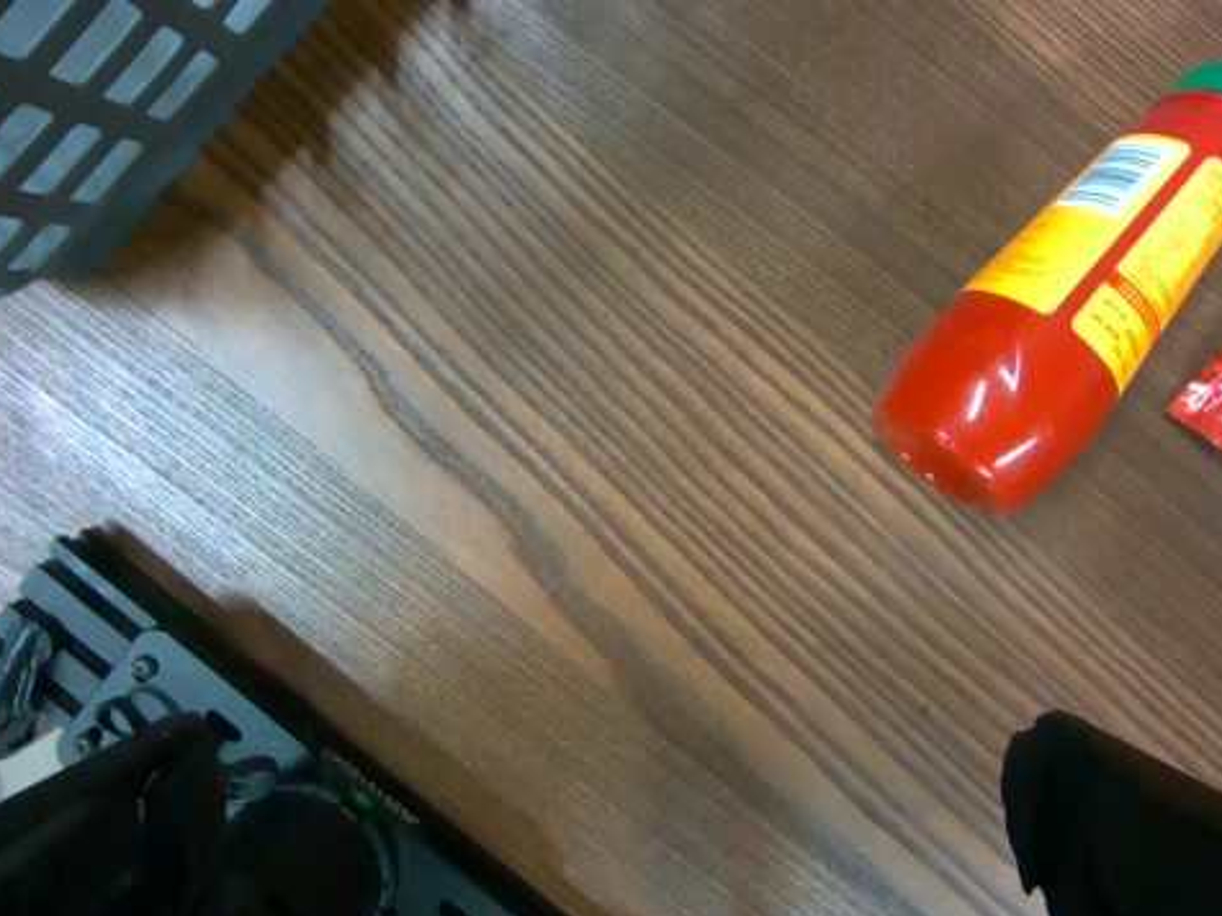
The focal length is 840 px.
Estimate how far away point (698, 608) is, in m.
0.32
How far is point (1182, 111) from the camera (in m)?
0.26
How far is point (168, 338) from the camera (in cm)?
32.0
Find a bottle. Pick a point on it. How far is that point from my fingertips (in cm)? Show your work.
Where the fingertips would meet: at (619, 761), depth ≈ 9.5 cm
Bottle: at (1017, 371), depth ≈ 25.0 cm
Forward = object depth - fingertip depth = 25.0 - 9.5 = 15.5 cm
Right of the fingertips ≈ 11.8 cm
Down from the fingertips ≈ -6.2 cm
Distance = √(forward² + right² + down²) = √(15.5² + 11.8² + (-6.2)²) = 20.4 cm
